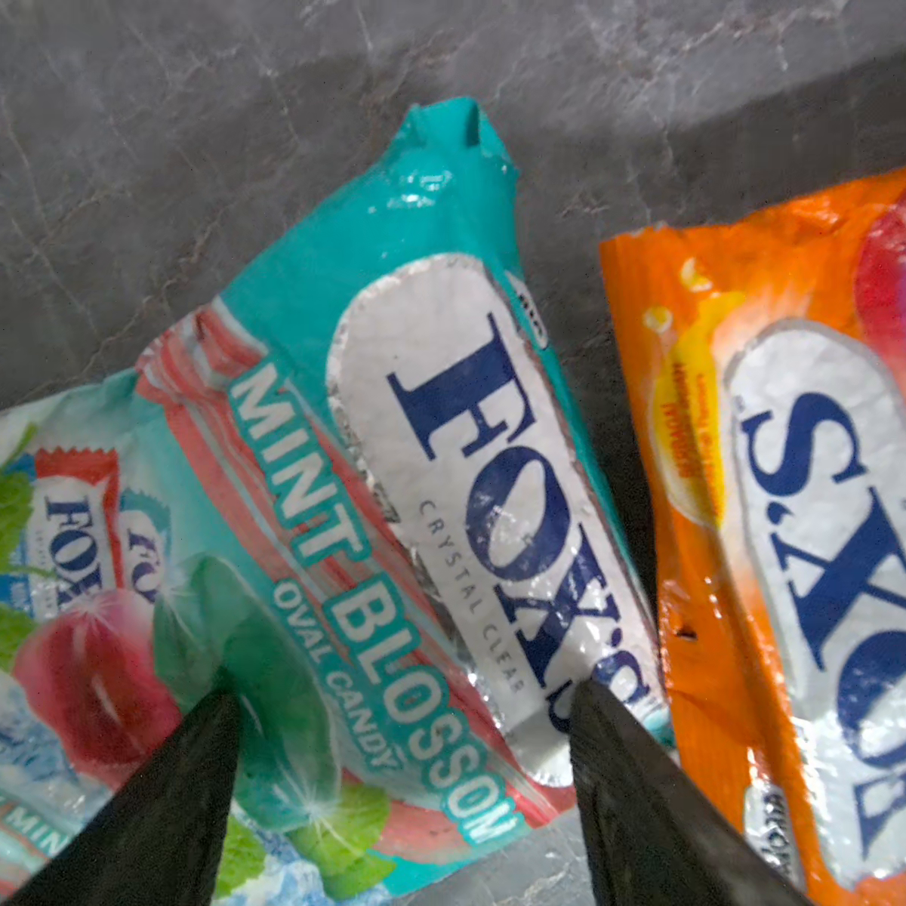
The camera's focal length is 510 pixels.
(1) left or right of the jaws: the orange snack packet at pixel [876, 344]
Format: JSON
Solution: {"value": "right"}
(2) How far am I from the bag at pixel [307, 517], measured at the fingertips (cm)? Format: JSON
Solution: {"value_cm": 4.5}
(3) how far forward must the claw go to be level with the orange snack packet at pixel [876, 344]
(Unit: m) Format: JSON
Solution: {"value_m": 0.010}
